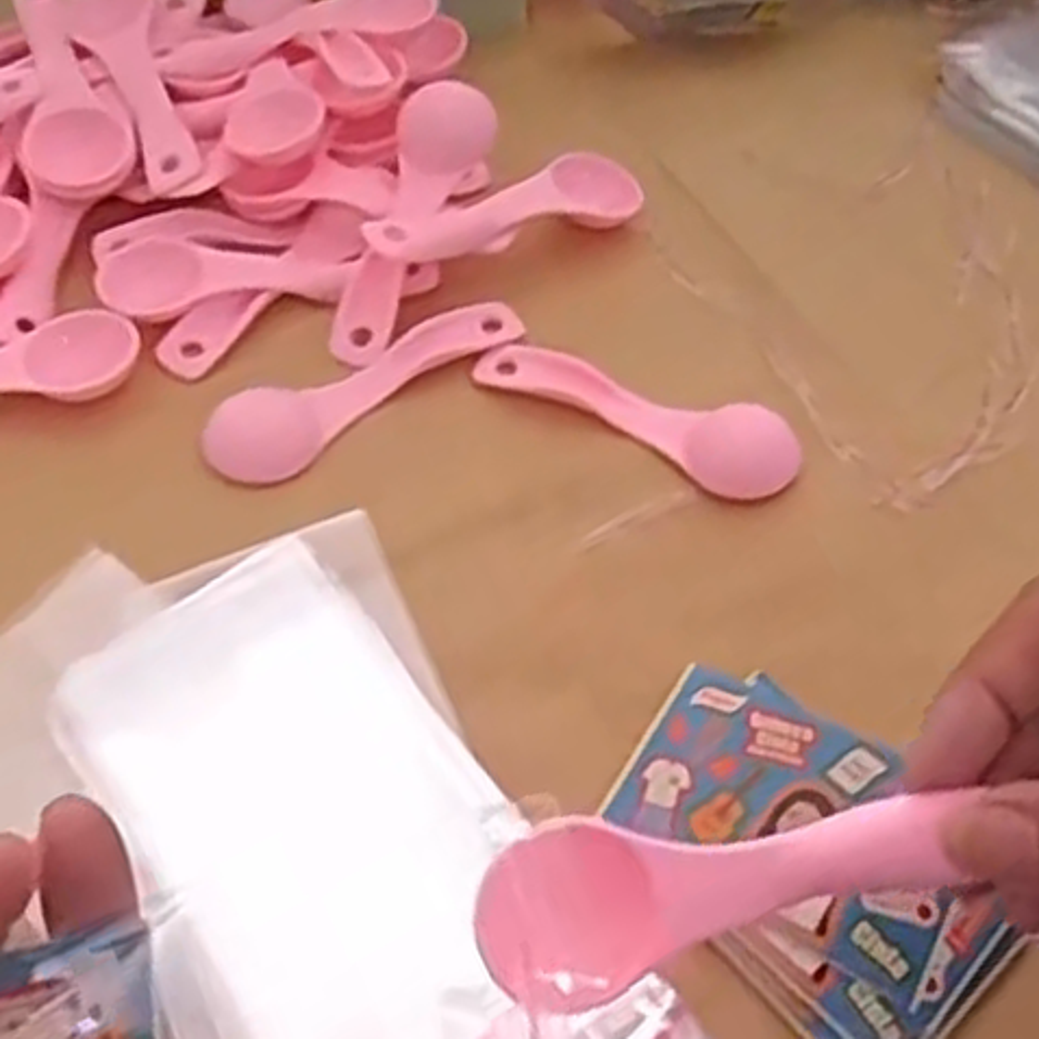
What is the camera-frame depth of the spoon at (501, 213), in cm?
46.8
